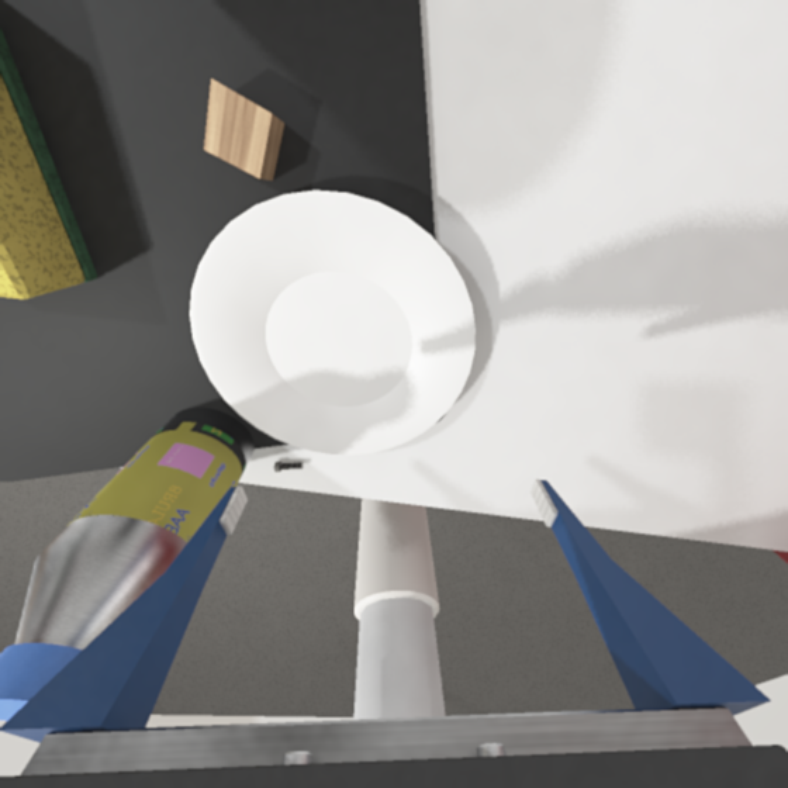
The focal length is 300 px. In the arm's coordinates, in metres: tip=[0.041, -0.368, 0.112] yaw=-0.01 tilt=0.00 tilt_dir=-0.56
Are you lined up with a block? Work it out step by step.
Block: pixel (242, 132)
Where the gripper would land: (387, 383)
Gap right in the picture ≈ -0.049 m
Gap up in the picture ≈ 0.112 m
Picture right, in the arm's axes = (cos(yaw), sin(yaw)) = (cos(-0.01), sin(-0.01)) = (1.000, -0.010)
Picture up, in the arm's axes = (-sin(yaw), cos(yaw)) = (0.010, 1.000)
Move = gap right × picture right + gap up × picture up = -0.049 × (1.000, -0.010) + 0.112 × (0.010, 1.000) = (-0.048, 0.112) m
Goal = tip + move = (0.041, -0.368) + (-0.048, 0.112) = (-0.007, -0.256) m
Length of the move = √((-0.048)² + 0.112²) = 0.122 m
Lined up (within 0.02 m)? 0.122 ≥ 0.02, so no
